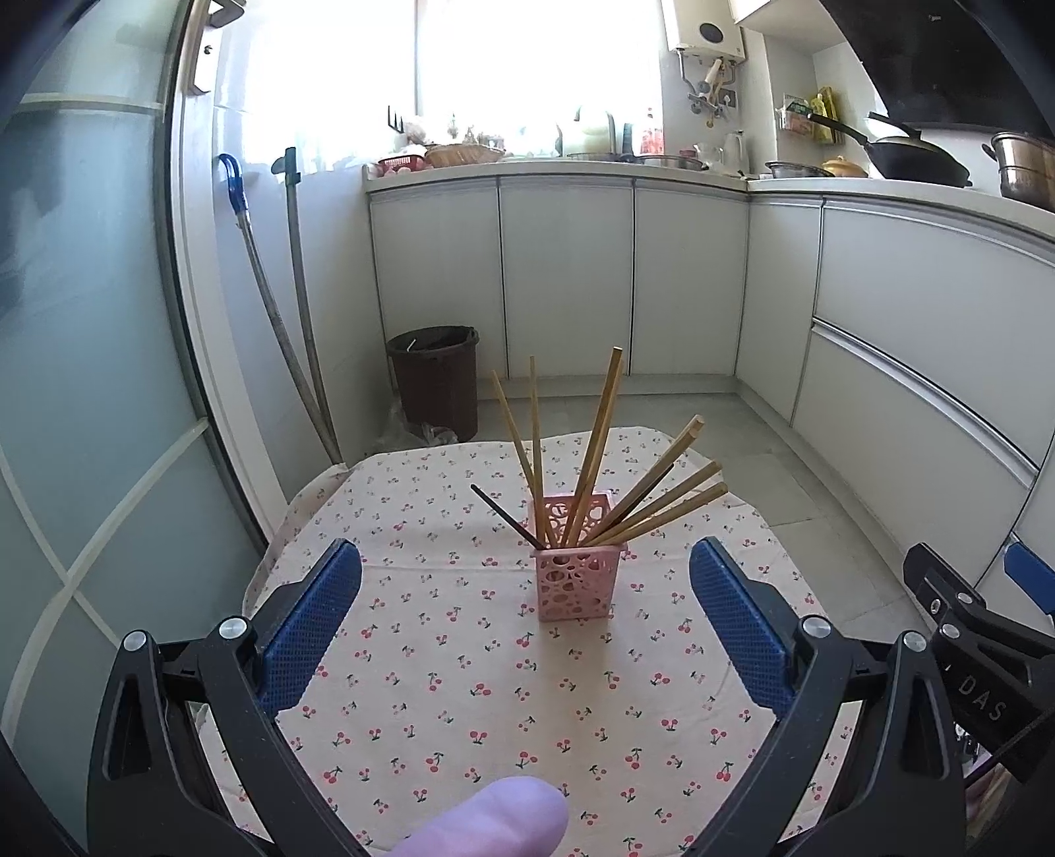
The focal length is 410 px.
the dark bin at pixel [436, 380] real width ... 221 millimetres.
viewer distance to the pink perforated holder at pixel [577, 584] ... 326 millimetres.
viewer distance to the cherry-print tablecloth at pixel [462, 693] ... 288 millimetres.
